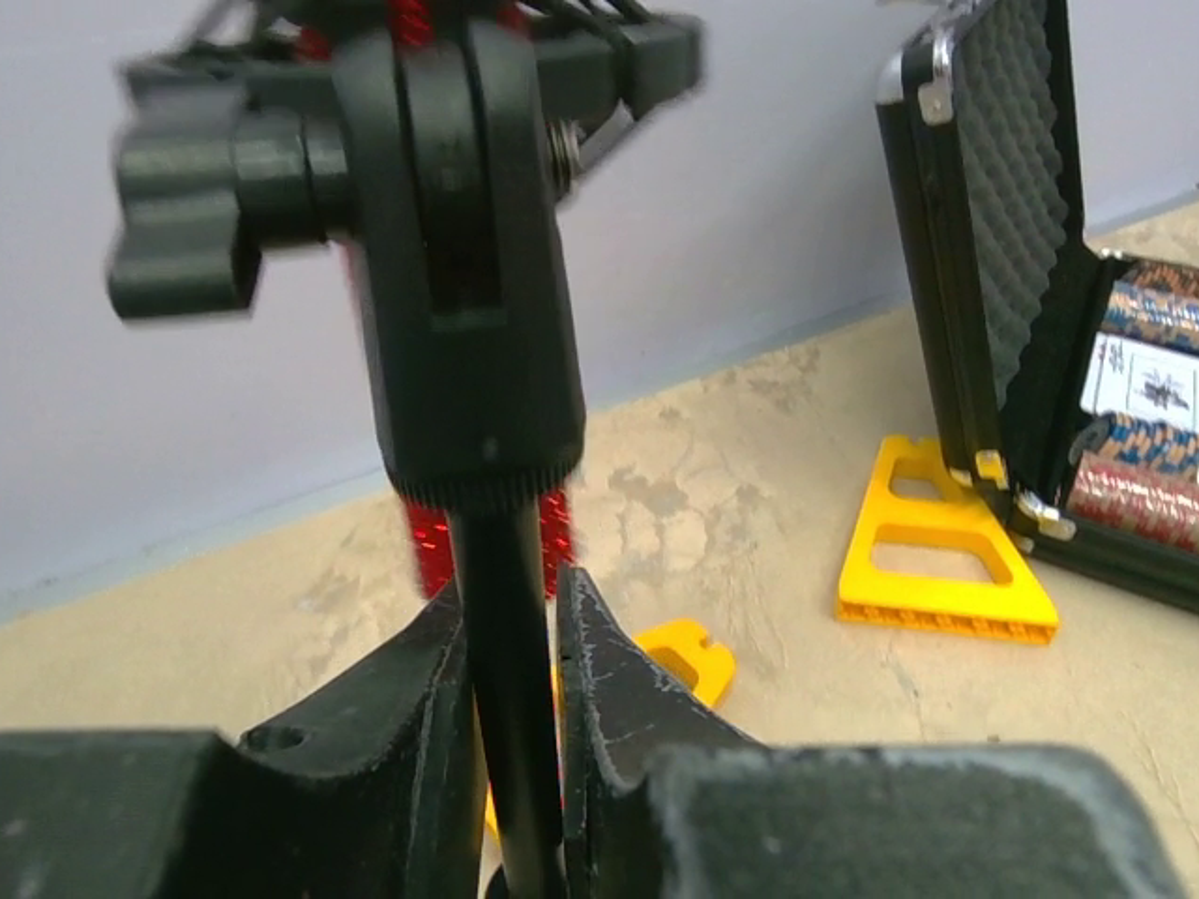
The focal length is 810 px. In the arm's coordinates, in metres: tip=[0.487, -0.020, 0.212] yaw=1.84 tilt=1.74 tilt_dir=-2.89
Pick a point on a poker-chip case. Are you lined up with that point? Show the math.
Poker-chip case: pixel (1010, 281)
Where the gripper would land if it went straight down: below the picture
Error right in the picture ≈ 0.249 m
Error up in the picture ≈ 0.304 m
Picture right, in the arm's axes = (cos(yaw), sin(yaw)) = (cos(1.84), sin(1.84)) = (-0.266, 0.964)
Picture up, in the arm's axes = (-sin(yaw), cos(yaw)) = (-0.964, -0.266)
Move = error right × picture right + error up × picture up = 0.249 × (-0.266, 0.964) + 0.304 × (-0.964, -0.266) = (-0.359, 0.159) m
Target = tip + move = (0.487, -0.020) + (-0.359, 0.159) = (0.128, 0.139) m
Distance to move = √((-0.359)² + 0.159²) = 0.393 m
Lined up (within 0.02 m)? 0.393 ≥ 0.02, so no
